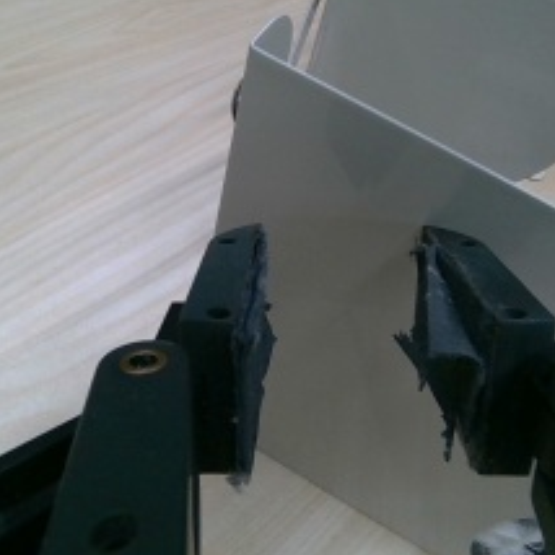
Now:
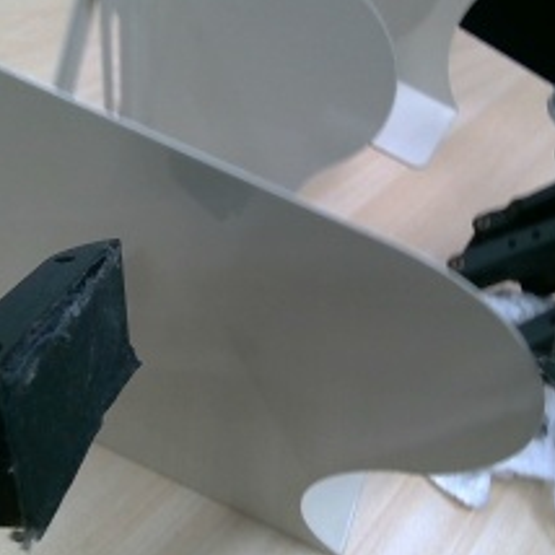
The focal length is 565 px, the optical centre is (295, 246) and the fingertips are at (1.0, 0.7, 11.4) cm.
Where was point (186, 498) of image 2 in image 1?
[336, 507]
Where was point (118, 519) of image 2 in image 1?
[278, 520]
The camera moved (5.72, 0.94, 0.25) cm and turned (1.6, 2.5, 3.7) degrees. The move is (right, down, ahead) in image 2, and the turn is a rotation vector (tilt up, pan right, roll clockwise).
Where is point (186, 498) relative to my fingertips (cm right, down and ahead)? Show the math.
Match in image 1: (336, 507)
Lens distortion: small
Corrected for the turn = (336, 507) rotated by (-1.6, -2.5, -3.7) degrees = (329, 523)
Disparity in x = 329 − 186 = 143 px
Pixels from centre = 329 − 295 = 34 px
Depth = (focal length × move right − pixels from centre × move ahead) / disparity = (565 × 5.72 − 34 × 0.25) / 143 = (3231.8 − 8.5) / 143 = 3223.3 / 143 = 22.5 cm
Right of the camera = (x − centre x) × depth / focal length = (186 − 295) × 22.5 / 565 = -4.3 cm
Down from the camera = (y − centre y) × depth / focal length = (498 − 246) × 22.5 / 565 = 10.0 cm
Offset = (right, down, depth) − fingertips = (-4.3, 10.0, 22.5) − (1.0, 0.7, 11.4) = (-5.3, 9.3, 11.1) cm
If I closed now, would that point be between the fingertips? no
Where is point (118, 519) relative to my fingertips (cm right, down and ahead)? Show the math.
Match in image 1: (278, 520)
Lens distortion: small
Corrected for the turn = (278, 520) rotated by (-1.6, -2.5, -3.7) degrees = (271, 542)
Disparity in x = 271 − 118 = 153 px
Pixels from centre = 271 − 295 = -24 px
Depth = (focal length × move right − pixels from centre × move ahead) / disparity = (565 × 5.72 − (-24) × 0.25) / 153 = (3231.8 − (-6)) / 153 = 3237.8 / 153 = 21.2 cm
Right of the camera ≈ -6.7 cm
Down from the camera ≈ 10.4 cm
Offset = (right, down, depth) − fingertips = (-6.7, 10.4, 21.2) − (1.0, 0.7, 11.4) = (-7.7, 9.7, 9.8) cm
If I closed now, would that point be between the fingertips? no
